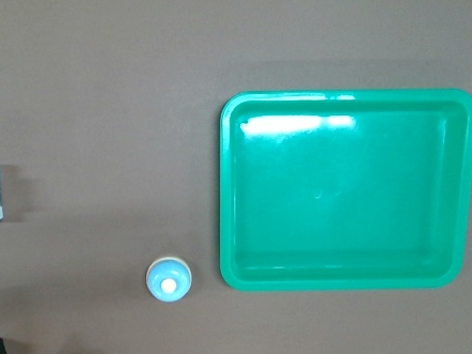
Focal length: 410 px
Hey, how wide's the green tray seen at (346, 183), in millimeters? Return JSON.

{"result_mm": 329}

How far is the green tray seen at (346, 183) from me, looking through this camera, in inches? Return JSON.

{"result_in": 22.3}

